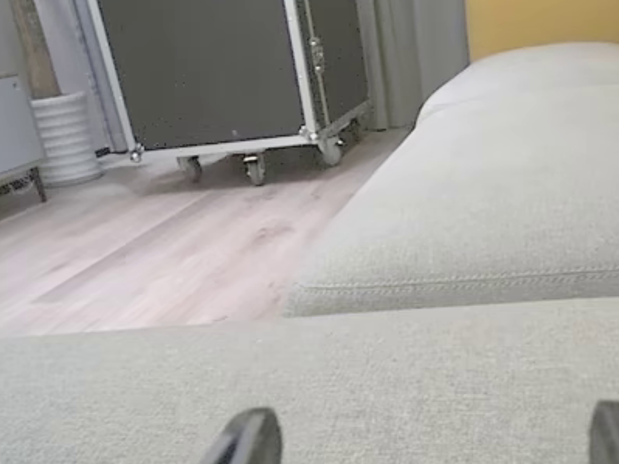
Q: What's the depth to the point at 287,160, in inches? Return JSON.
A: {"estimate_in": 126.7}
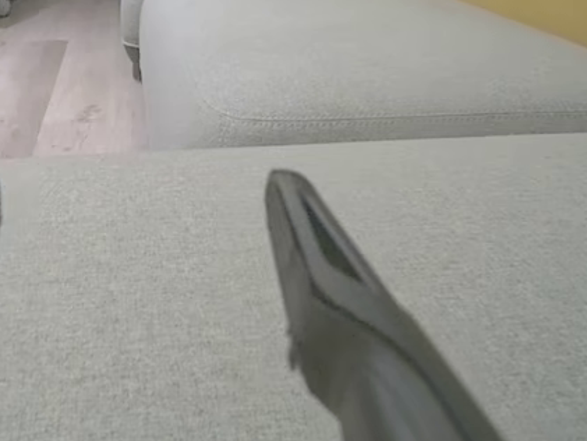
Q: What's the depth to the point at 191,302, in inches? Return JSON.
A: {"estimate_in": 12.6}
